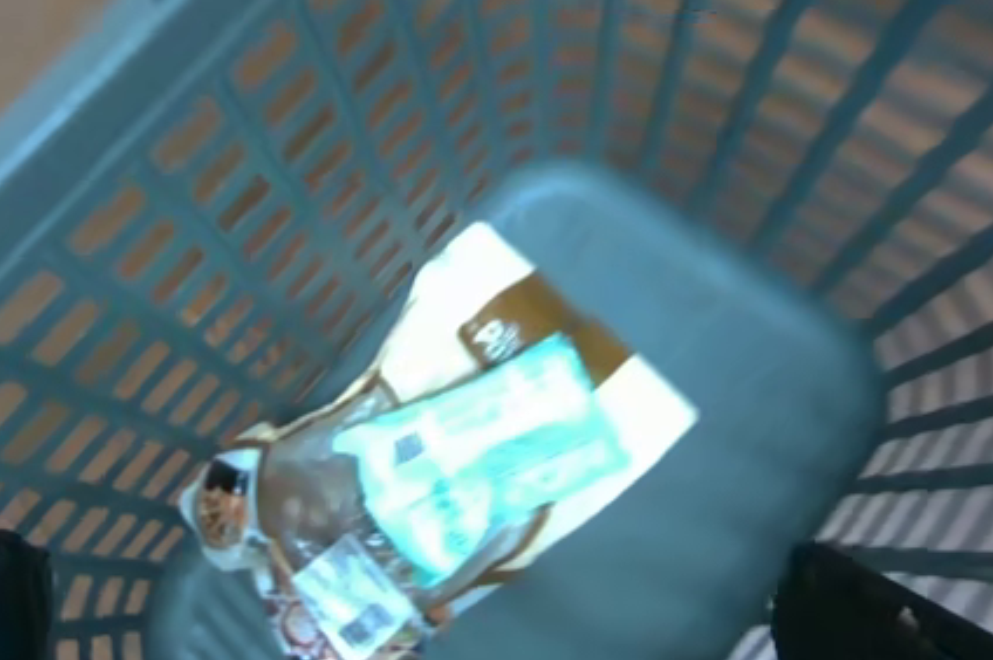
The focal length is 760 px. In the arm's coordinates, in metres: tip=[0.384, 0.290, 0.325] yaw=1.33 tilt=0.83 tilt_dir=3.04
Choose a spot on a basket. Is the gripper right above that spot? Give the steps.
Basket: pixel (774, 94)
Going straight down, the gripper lands at: (490, 590)
Gap right in the picture: about 0.121 m
Gap up in the picture: about 0.184 m
Picture right, in the arm's axes = (cos(yaw), sin(yaw)) = (cos(1.33), sin(1.33)) = (0.238, 0.971)
Picture up, in the arm's axes = (-sin(yaw), cos(yaw)) = (-0.971, 0.238)
Move = gap right * picture right + gap up * picture up = 0.121 * (0.238, 0.971) + 0.184 * (-0.971, 0.238) = (-0.150, 0.161) m
Goal = tip + move = (0.384, 0.290) + (-0.150, 0.161) = (0.234, 0.451) m
Length of the move = sqrt((-0.150)^2 + 0.161^2) = 0.220 m
Lined up (within 0.02 m)? 0.220 >= 0.02, so no
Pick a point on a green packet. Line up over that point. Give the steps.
Green packet: pixel (500, 445)
Going straight down, the gripper lands at: (490, 590)
Gap right in the picture: about 0.007 m
Gap up in the picture: about 0.064 m
Picture right, in the arm's axes = (cos(yaw), sin(yaw)) = (cos(1.33), sin(1.33)) = (0.238, 0.971)
Picture up, in the arm's axes = (-sin(yaw), cos(yaw)) = (-0.971, 0.238)
Move = gap right * picture right + gap up * picture up = 0.007 * (0.238, 0.971) + 0.064 * (-0.971, 0.238) = (-0.060, 0.022) m
Goal = tip + move = (0.384, 0.290) + (-0.060, 0.022) = (0.324, 0.312) m
Length of the move = sqrt((-0.060)^2 + 0.022^2) = 0.064 m
Lined up before the move (within 0.02 m)? 0.064 >= 0.02, so no
